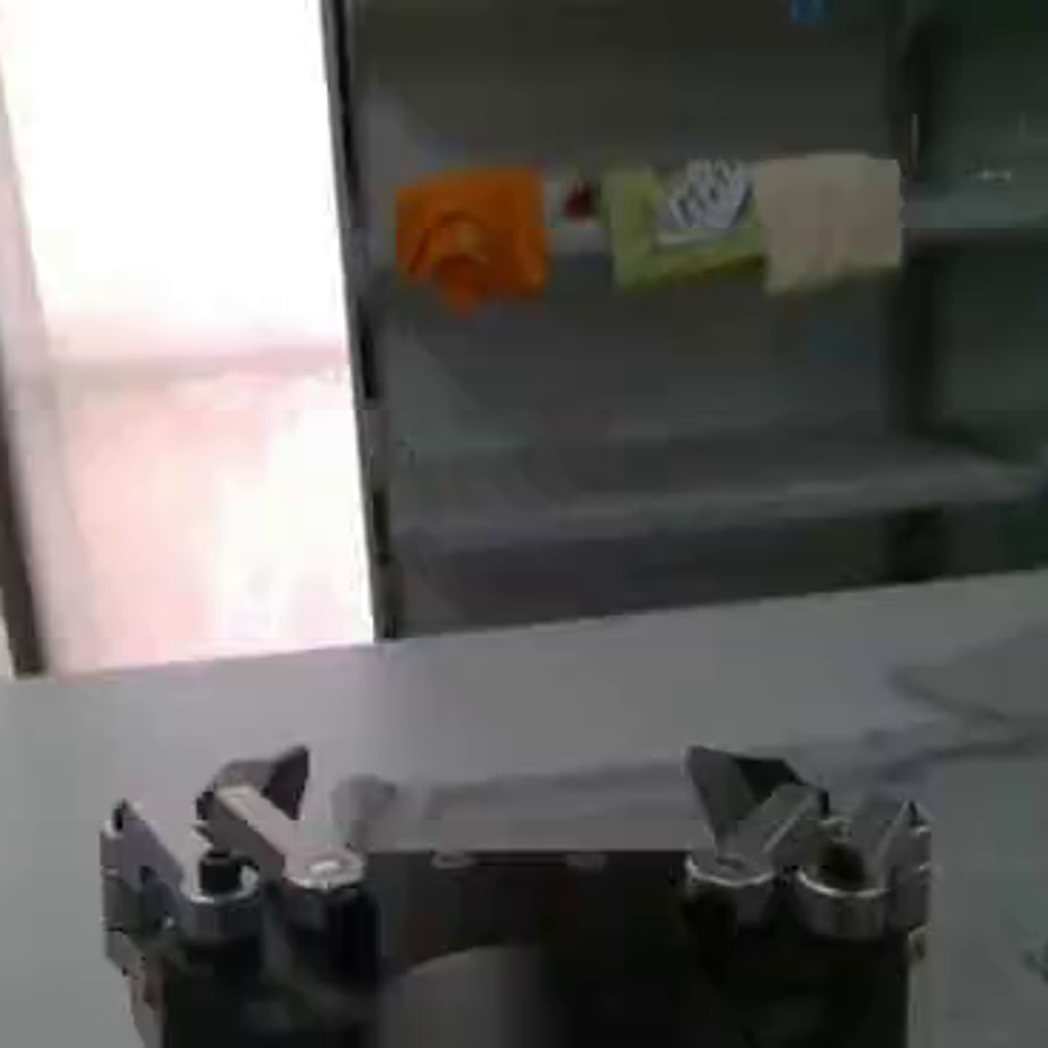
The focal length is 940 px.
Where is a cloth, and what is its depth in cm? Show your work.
Pixel: (471, 217)
Endpoints: (397, 240), (545, 240)
Apparent size = 545 − 397 = 148 px
True size ≈ 17.8 cm
Depth = focal length × true size ÷ apparent size = 940 × 17.8 ÷ 148 = 113.1 cm
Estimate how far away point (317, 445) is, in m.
1.739
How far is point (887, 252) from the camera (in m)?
1.187
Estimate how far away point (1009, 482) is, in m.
1.295
